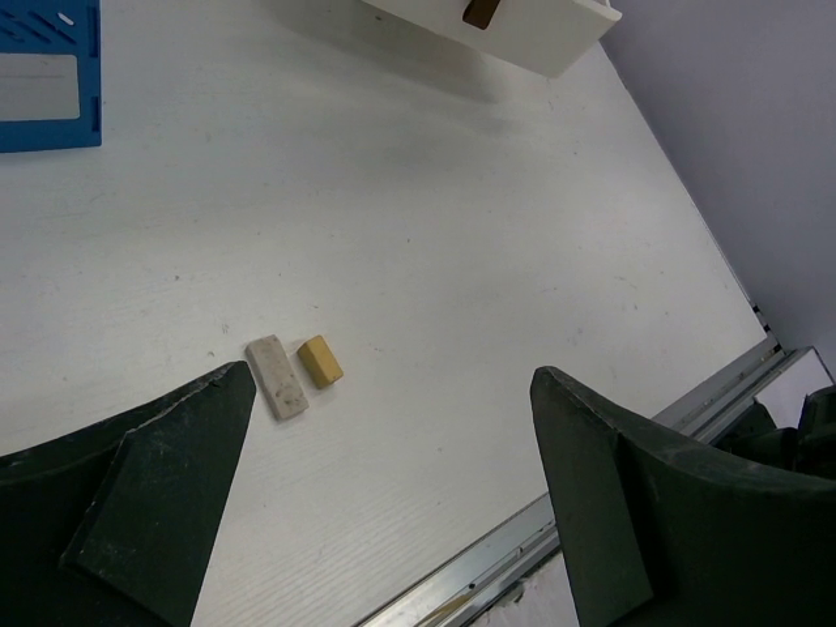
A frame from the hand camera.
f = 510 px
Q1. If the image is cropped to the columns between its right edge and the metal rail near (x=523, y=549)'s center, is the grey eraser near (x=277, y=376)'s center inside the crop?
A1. no

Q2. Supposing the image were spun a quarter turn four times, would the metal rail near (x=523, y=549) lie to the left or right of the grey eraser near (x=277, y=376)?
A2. right

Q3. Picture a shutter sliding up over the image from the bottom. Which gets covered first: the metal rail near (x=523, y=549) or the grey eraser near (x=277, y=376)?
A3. the metal rail

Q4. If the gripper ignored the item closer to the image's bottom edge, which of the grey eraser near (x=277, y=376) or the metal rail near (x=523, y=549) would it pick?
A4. the grey eraser

